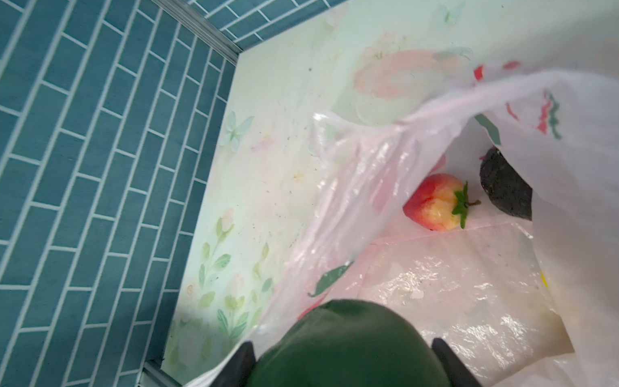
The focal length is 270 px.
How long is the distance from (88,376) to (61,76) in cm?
51.5

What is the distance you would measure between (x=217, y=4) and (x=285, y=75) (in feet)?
0.789

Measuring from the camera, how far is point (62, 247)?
1.736 ft

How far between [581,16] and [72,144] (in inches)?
30.61

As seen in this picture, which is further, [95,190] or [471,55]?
[95,190]

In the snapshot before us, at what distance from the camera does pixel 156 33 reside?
64.2 centimetres

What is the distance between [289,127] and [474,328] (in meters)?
0.424

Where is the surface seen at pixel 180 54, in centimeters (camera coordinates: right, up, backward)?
(-30.2, 30.7, -68.2)

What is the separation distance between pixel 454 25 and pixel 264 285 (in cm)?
46.8

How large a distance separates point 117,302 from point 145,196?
0.203 metres

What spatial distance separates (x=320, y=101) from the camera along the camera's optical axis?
1.657 feet

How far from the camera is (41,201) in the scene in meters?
0.511

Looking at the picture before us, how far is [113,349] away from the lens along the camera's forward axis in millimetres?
584

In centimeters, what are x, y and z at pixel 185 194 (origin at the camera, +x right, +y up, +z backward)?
(-29.3, -0.4, -68.9)

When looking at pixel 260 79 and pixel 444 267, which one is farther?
pixel 260 79

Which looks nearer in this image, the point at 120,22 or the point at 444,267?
the point at 444,267

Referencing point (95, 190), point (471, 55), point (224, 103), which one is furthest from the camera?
point (224, 103)

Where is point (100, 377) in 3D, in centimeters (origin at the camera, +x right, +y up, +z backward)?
(-40.0, -33.2, -56.7)

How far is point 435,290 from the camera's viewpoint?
29.3cm

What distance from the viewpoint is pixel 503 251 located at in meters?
0.261

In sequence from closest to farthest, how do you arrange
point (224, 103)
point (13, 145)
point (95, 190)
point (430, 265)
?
point (430, 265) < point (13, 145) < point (95, 190) < point (224, 103)

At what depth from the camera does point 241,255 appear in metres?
0.526

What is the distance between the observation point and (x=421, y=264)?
12.19 inches
